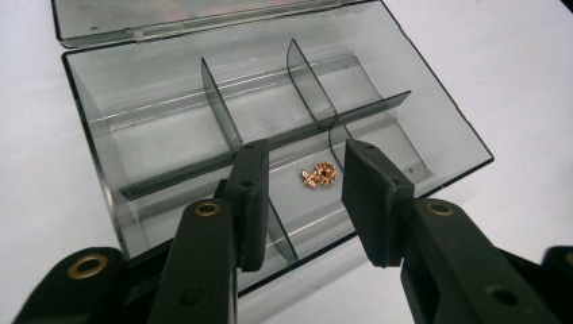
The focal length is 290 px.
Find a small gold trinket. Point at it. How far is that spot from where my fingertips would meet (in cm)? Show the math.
Where the fingertips would meet: pixel (311, 181), depth ~ 11.4 cm
Small gold trinket: pixel (319, 176), depth ~ 17.7 cm
Ahead = object depth - fingertip depth = 17.7 - 11.4 = 6.3 cm
Right of the fingertips ~ 1.0 cm
Down from the fingertips ~ 0.1 cm
Distance = sqrt(ahead**2 + right**2 + down**2) = sqrt(6.3**2 + 1.0**2 + 0.1**2) = 6.4 cm
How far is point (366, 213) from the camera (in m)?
0.087
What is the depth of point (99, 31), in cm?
14.1
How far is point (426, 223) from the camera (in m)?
0.066
